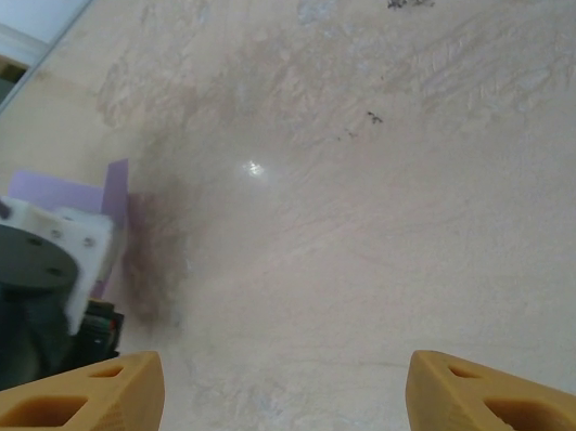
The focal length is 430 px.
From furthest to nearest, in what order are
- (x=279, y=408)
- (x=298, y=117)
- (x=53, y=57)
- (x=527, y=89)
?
1. (x=53, y=57)
2. (x=298, y=117)
3. (x=279, y=408)
4. (x=527, y=89)

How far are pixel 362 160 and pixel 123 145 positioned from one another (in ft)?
0.888

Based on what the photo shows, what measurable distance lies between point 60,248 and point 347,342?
0.529ft

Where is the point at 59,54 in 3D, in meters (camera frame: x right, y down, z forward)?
(-0.300, -0.211, 0.552)

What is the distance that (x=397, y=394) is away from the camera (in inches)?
8.79

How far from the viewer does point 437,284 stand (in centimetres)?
21.9

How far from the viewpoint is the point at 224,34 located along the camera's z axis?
0.350 metres

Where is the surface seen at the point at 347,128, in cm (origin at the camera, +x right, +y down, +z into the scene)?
(3.7, -5.4, 26.5)

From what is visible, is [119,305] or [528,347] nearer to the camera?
[528,347]

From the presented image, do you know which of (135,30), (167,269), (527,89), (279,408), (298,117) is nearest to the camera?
(527,89)

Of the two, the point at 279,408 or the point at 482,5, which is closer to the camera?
the point at 482,5

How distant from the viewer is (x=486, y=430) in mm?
61

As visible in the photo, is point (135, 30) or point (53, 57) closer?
point (135, 30)

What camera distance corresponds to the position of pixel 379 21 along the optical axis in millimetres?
261

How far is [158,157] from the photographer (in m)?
0.383

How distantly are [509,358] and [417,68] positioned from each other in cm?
15.8

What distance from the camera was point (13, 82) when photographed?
0.690m

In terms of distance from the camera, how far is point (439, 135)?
0.228 metres

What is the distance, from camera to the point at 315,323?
26.0cm

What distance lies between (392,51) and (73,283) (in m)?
0.212

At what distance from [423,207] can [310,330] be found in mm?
100

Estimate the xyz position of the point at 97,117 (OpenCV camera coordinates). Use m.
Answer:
(-0.209, -0.108, 0.464)

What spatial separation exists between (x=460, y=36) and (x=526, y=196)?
9.4 cm
